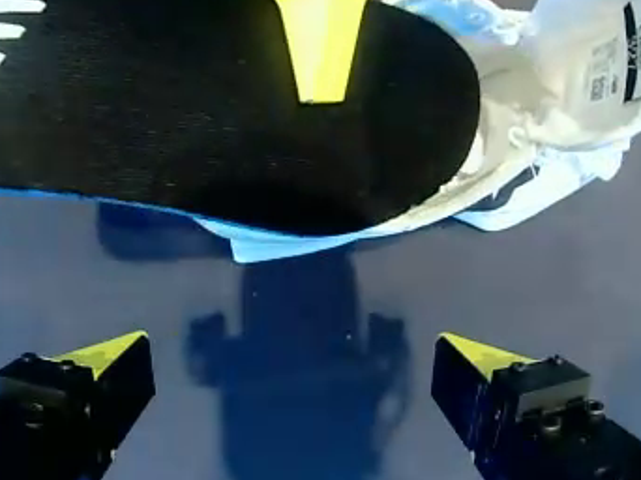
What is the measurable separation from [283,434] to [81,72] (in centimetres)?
22.9

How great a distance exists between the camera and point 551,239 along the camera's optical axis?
0.24 m

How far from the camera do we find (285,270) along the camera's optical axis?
23.0 centimetres

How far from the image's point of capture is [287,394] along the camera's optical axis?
230mm

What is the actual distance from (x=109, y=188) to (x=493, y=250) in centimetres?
22.4

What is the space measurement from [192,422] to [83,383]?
0.19 metres

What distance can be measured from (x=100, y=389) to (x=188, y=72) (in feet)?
0.25

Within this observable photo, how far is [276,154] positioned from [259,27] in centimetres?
3.6

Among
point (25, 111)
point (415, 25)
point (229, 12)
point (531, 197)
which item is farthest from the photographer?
point (531, 197)

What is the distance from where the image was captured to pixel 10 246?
0.22 m

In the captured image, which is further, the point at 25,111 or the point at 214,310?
the point at 214,310

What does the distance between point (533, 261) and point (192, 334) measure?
22.3 cm

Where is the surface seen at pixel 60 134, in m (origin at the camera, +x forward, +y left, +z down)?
(0.067, 0.054, -0.021)

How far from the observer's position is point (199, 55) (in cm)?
8.6

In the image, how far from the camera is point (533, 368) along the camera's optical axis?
0.261ft

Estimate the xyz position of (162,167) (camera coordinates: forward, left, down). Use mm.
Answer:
(85, 37, -16)

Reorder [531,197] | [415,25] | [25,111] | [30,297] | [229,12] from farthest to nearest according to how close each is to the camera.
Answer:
[30,297], [531,197], [415,25], [229,12], [25,111]

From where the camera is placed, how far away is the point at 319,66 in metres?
0.10

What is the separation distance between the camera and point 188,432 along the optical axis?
22.6cm

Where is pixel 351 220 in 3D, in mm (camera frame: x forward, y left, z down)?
(128, -10, -6)

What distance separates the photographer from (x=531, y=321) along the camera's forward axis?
0.778ft

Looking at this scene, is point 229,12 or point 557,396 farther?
point 229,12
